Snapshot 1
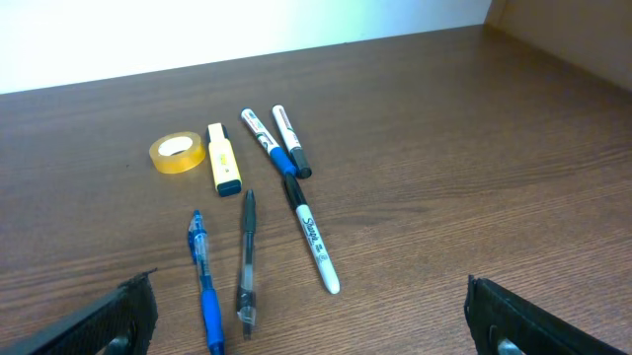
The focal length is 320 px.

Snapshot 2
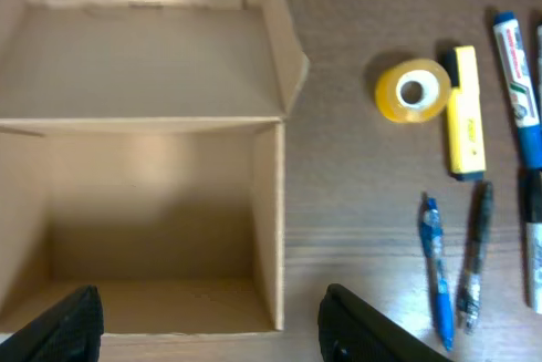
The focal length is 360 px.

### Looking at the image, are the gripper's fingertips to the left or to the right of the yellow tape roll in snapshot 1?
right

